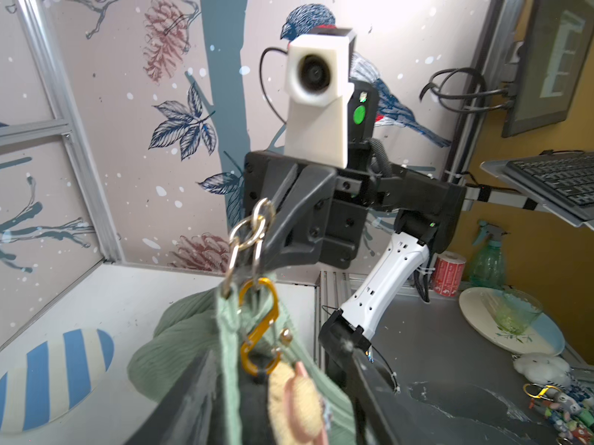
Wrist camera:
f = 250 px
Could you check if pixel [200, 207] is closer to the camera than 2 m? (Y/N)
Y
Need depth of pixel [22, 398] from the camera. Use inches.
roughly 17.8 in
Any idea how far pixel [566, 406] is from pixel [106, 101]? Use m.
roughly 1.185 m
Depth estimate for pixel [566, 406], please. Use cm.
roughly 48.9 cm
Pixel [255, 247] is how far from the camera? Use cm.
roughly 12.2 cm
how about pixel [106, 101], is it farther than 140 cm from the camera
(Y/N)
N
